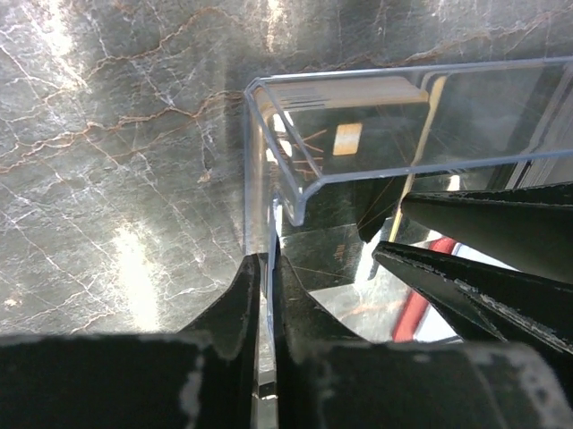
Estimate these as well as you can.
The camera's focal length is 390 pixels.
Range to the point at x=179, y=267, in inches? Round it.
7 in
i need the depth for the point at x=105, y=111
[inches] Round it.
5 in
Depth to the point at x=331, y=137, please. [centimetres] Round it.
13 cm
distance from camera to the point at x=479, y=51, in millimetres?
148 mm
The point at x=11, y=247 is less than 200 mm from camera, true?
yes
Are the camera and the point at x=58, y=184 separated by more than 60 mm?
yes
